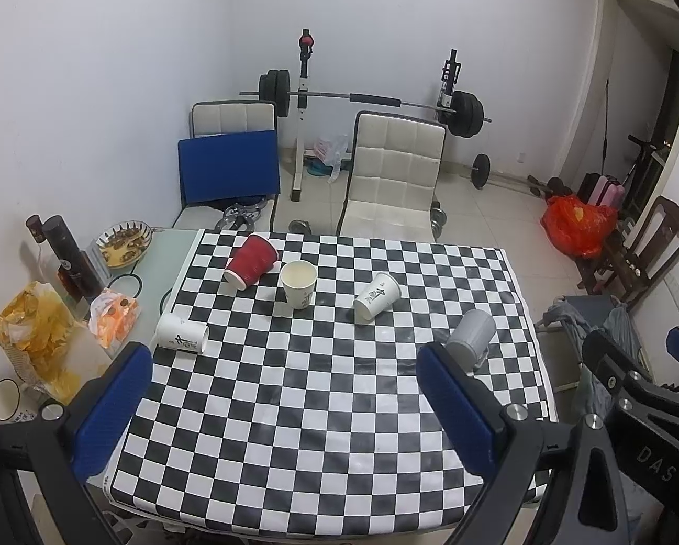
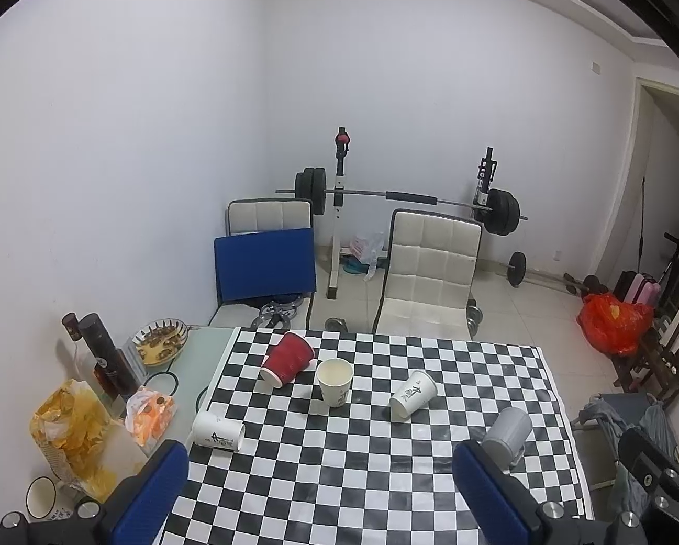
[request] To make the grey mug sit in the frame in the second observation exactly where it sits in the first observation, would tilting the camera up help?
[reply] no
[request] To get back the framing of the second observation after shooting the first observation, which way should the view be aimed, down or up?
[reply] up
